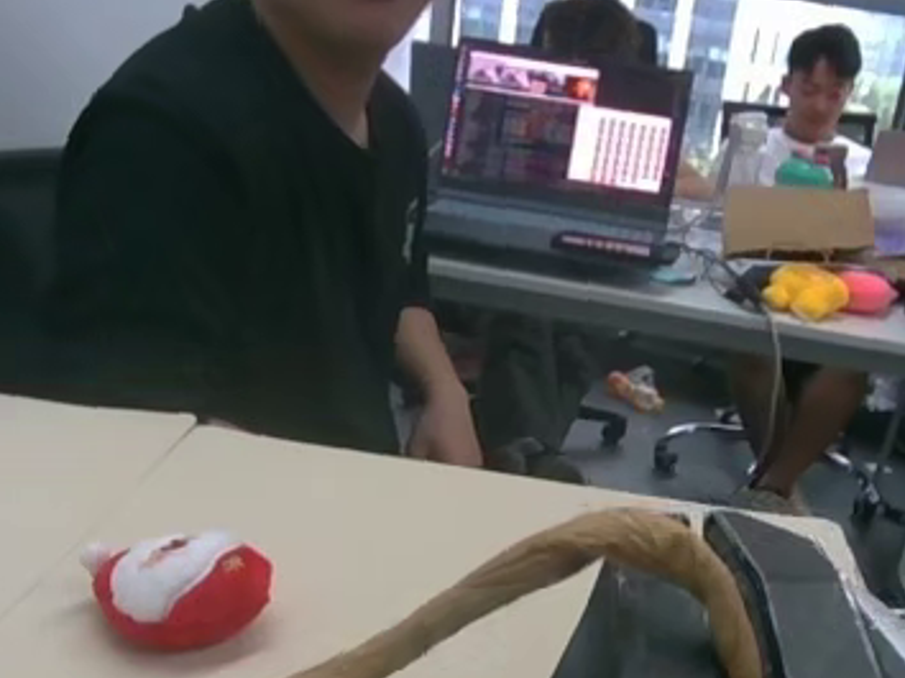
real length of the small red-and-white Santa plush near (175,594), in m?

Looks like 0.077 metres.

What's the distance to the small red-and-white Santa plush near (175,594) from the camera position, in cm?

Close to 47.3 centimetres.

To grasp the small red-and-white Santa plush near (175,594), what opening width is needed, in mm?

Around 53 millimetres across.

